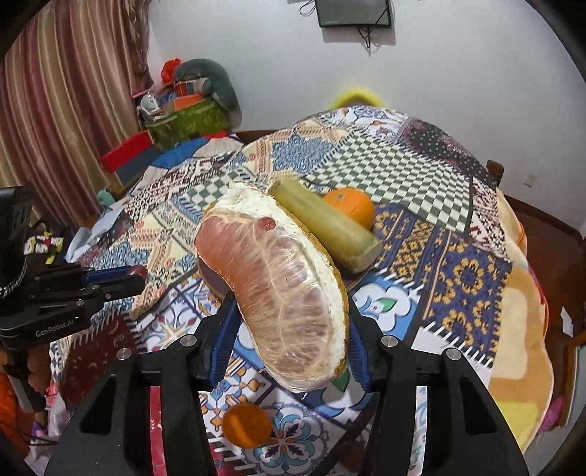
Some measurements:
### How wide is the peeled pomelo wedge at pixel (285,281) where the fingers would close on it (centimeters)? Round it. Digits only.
5

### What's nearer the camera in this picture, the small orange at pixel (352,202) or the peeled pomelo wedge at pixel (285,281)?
peeled pomelo wedge

